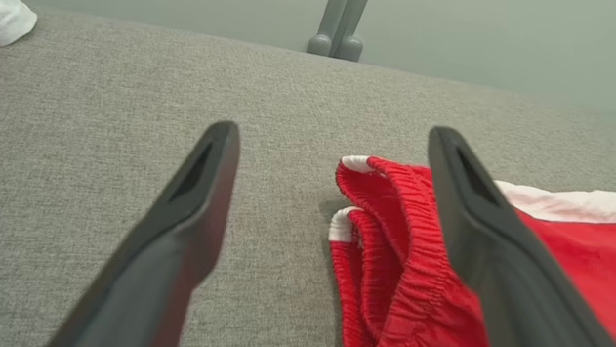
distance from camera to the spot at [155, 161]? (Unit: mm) 267 mm
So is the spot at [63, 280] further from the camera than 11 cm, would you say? yep
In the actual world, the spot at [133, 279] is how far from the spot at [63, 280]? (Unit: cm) 14.8 cm
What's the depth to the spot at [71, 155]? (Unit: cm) 25.2 cm
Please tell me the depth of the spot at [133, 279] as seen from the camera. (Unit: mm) 75 mm
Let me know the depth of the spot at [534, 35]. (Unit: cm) 93.1 cm
